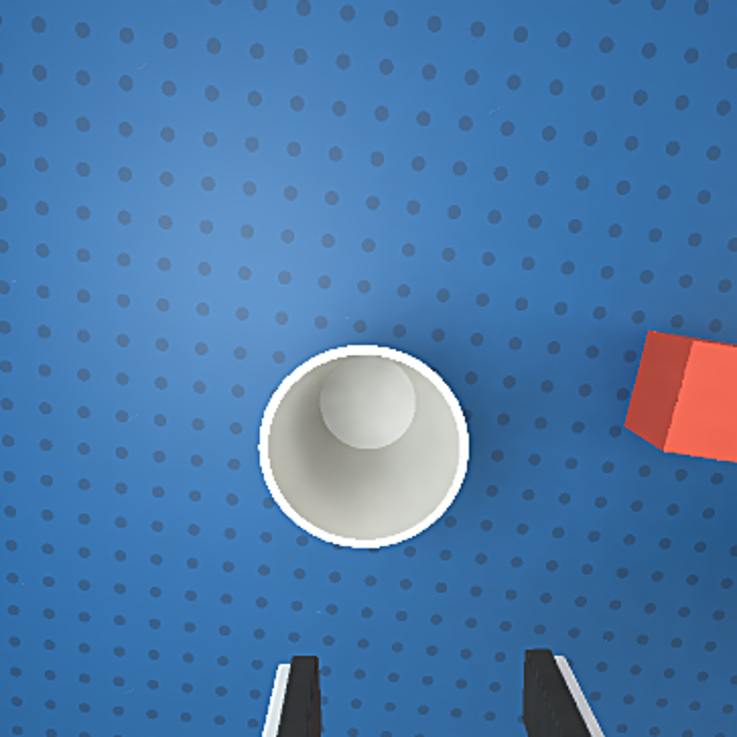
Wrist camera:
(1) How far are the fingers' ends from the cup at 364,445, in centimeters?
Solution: 18.5cm
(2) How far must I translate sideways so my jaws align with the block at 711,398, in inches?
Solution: right 5.2in
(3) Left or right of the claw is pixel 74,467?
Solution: left
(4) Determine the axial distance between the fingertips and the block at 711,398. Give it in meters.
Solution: 0.138m
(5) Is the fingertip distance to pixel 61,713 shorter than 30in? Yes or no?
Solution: yes
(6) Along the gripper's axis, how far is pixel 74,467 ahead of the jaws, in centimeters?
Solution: 19.0cm
